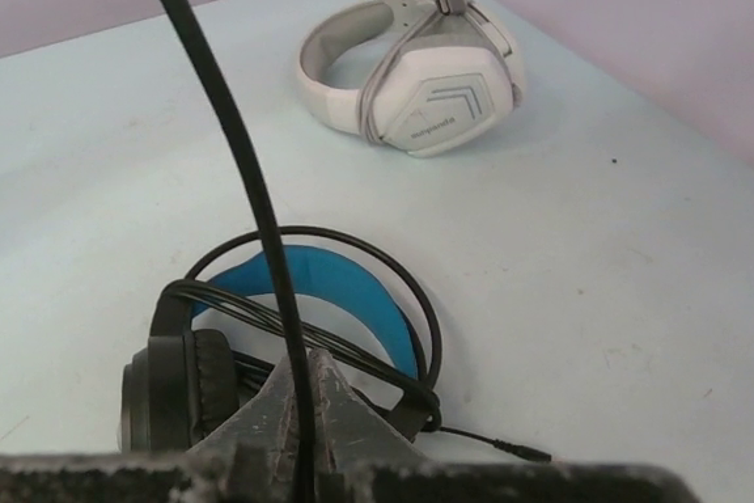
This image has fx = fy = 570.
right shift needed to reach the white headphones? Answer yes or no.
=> Yes.
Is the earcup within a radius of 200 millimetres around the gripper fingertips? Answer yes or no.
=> Yes.
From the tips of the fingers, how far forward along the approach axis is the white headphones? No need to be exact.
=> Something like 320 millimetres.
